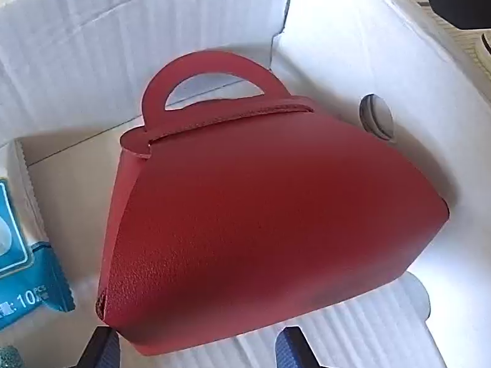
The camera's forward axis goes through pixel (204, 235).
Along the camera axes (x right, y down, z forward), how far is the small red leather handbag from the camera in each direction? Give signed values in inches.
(0.6, -0.2, 4.4)
